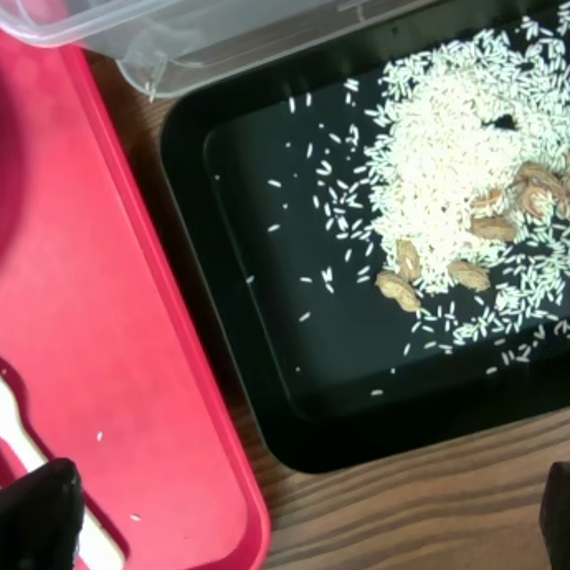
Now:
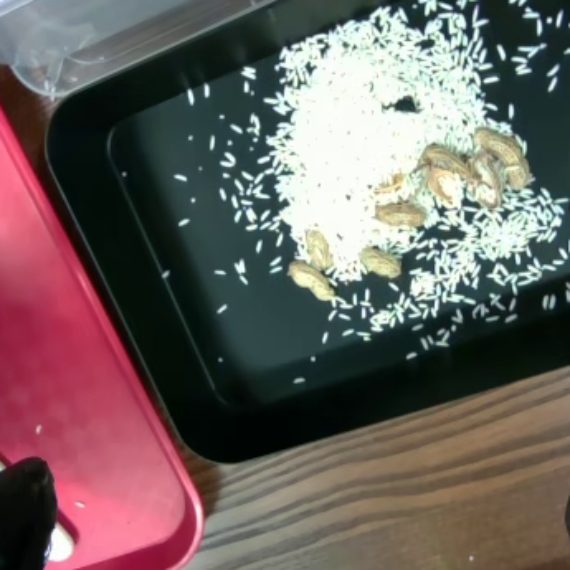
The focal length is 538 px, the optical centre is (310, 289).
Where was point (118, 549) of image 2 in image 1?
[171, 566]
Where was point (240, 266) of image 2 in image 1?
[327, 274]
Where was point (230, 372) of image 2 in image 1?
[307, 382]
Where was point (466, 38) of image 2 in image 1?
[564, 63]
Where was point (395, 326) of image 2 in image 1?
[478, 340]
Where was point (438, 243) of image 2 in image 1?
[526, 259]
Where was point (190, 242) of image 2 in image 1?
[278, 248]
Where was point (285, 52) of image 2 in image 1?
[388, 66]
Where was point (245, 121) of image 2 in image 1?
[344, 131]
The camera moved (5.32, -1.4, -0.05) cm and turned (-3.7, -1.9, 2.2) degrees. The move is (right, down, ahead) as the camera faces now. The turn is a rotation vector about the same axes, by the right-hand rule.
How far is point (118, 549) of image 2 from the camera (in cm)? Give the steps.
Match in image 1: (171, 566)
Lens distortion: small
Corrected for the turn = (171, 566) rotated by (3.7, 1.9, -2.2) degrees = (203, 526)
Parallax in x = 203 - 118 = 85 px
Pixels from centre = 203 - 310 = -107 px
Depth = (focal length * move right - pixels from centre * move ahead) / parallax = (538 * 5.32 - (-107) * (-0.05)) / 85 = (2862.16 - 5.35) / 85 = 2856.81 / 85 = 33.6 cm
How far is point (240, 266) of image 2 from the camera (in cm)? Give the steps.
Match in image 1: (327, 274)
Lens distortion: small
Corrected for the turn = (327, 274) rotated by (3.7, 1.9, -2.2) degrees = (344, 238)
Parallax in x = 344 - 240 = 104 px
Pixels from centre = 344 - 310 = 34 px
Depth = (focal length * move right - pixels from centre * move ahead) / parallax = (538 * 5.32 - 34 * (-0.05)) / 104 = (2862.16 - (-1.7)) / 104 = 2863.86 / 104 = 27.5 cm
